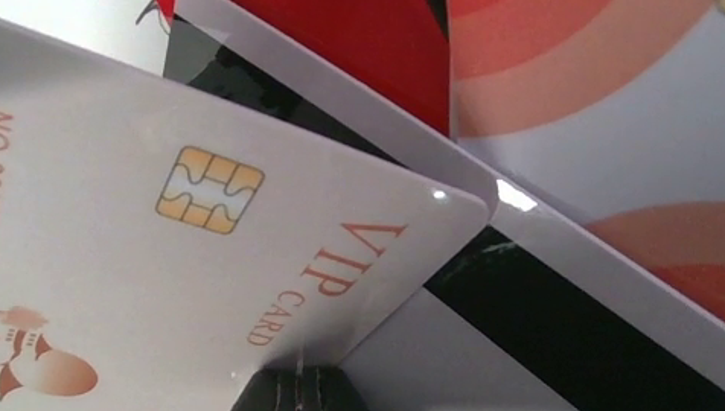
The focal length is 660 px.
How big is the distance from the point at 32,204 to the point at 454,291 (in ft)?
0.155

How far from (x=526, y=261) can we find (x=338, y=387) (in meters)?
0.030

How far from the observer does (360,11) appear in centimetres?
7.0

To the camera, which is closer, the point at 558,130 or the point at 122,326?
the point at 558,130

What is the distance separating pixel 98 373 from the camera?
9.0 centimetres

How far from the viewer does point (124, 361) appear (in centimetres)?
8.8

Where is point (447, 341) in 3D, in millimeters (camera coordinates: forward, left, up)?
(78, -10, -16)

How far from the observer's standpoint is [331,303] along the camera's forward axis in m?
0.078

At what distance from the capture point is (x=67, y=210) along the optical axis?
69 mm

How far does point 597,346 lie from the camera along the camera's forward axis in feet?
0.226

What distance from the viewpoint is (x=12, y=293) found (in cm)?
7.8

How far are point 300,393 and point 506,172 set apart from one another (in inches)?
1.58

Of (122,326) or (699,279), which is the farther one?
(122,326)

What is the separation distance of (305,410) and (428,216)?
0.029 metres

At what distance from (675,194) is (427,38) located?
2.7cm

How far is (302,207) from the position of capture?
6.8 centimetres

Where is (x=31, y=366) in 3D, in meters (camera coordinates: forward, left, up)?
(0.090, 0.047, -0.023)

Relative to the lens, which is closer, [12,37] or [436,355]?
[12,37]

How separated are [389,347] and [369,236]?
1.9 centimetres

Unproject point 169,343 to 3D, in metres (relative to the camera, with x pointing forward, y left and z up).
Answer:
(0.085, 0.025, -0.018)

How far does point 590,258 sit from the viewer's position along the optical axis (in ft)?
0.216
